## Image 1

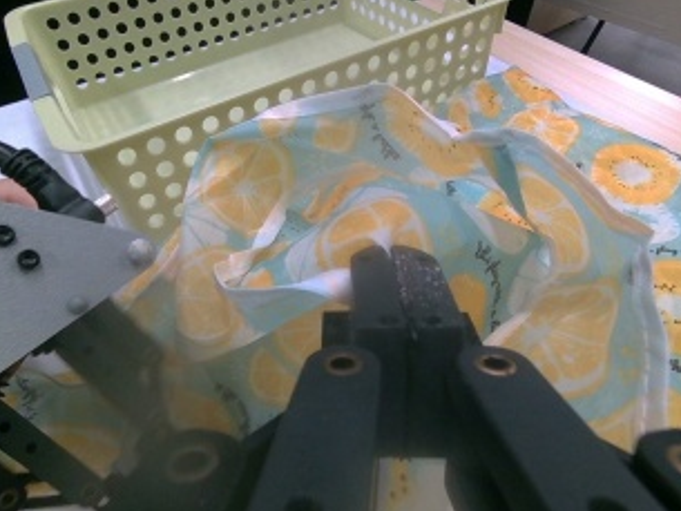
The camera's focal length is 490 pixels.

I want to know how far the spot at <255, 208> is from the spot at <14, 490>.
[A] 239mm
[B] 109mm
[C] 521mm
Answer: [B] 109mm
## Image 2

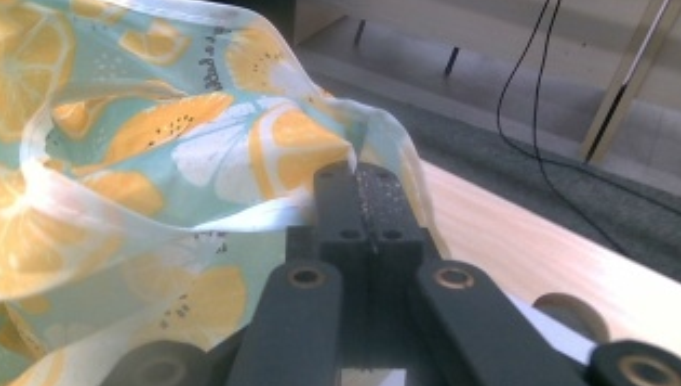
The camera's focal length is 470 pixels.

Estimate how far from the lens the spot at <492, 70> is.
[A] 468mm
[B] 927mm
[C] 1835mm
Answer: [C] 1835mm
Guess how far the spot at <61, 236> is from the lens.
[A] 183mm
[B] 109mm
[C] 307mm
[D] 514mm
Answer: [B] 109mm
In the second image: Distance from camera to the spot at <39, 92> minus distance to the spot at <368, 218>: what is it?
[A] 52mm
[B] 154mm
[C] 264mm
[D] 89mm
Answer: [A] 52mm
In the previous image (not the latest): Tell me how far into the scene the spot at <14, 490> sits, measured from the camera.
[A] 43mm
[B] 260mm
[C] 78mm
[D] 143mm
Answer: [D] 143mm
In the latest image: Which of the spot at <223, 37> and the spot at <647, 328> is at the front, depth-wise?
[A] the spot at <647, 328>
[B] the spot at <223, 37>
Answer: [B] the spot at <223, 37>
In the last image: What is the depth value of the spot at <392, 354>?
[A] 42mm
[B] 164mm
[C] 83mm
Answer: [C] 83mm
